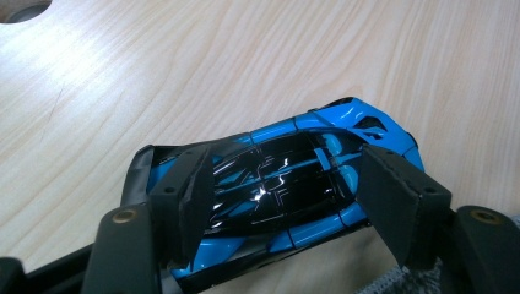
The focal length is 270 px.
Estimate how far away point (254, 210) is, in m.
0.116
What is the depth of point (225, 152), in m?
0.129
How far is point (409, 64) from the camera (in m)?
0.198
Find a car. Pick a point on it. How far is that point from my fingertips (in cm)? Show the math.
Where the fingertips would meet: pixel (282, 164), depth: about 11.4 cm
Car: pixel (282, 205), depth: about 11.8 cm
Ahead = object depth - fingertip depth = 11.8 - 11.4 = 0.4 cm
Right of the fingertips: about 0.0 cm
Down from the fingertips: about 1.8 cm
Total distance = sqrt(ahead^2 + right^2 + down^2) = sqrt(0.4^2 + 0.0^2 + 1.8^2) = 1.8 cm
